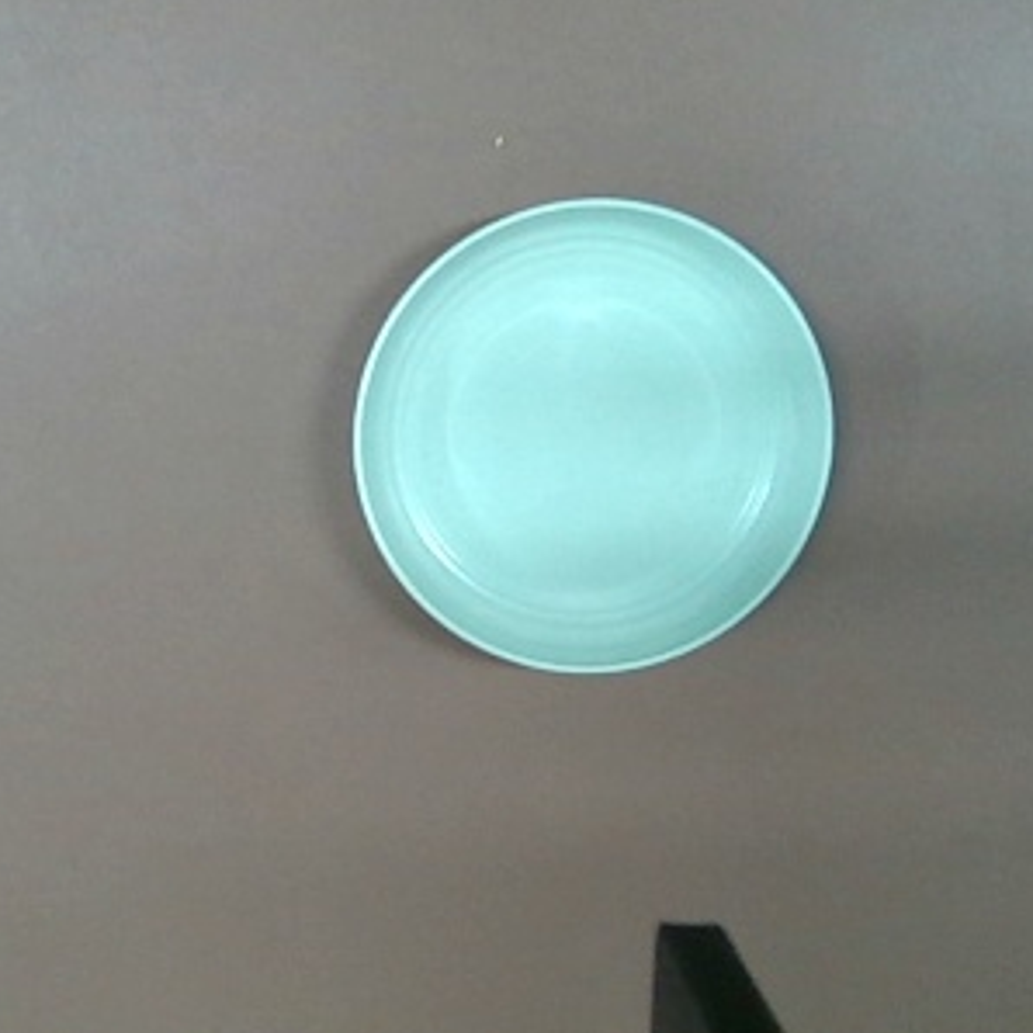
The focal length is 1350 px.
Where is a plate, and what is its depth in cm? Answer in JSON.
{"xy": [591, 403], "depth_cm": 52.7}
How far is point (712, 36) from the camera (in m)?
0.507
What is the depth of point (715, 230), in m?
0.509
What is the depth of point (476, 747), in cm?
55.3
